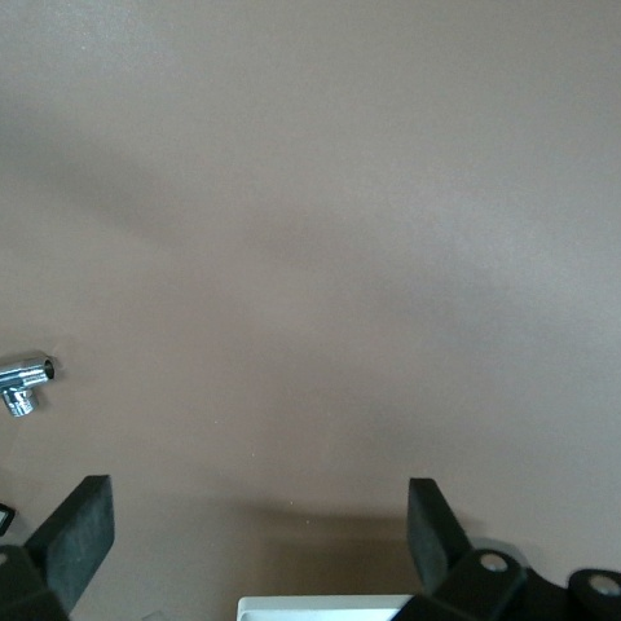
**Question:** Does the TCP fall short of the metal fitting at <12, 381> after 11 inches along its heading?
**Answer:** no

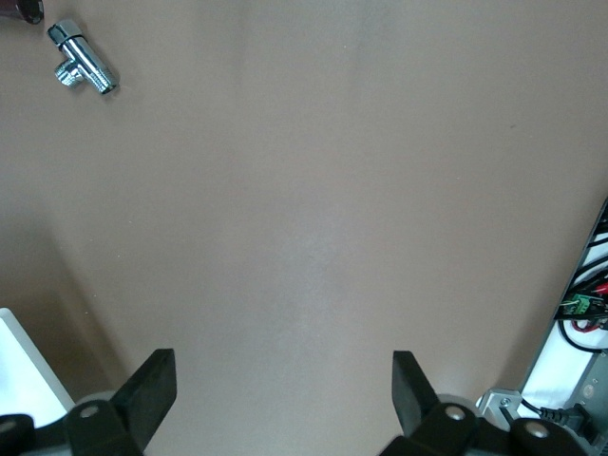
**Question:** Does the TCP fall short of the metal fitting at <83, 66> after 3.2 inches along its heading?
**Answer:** yes

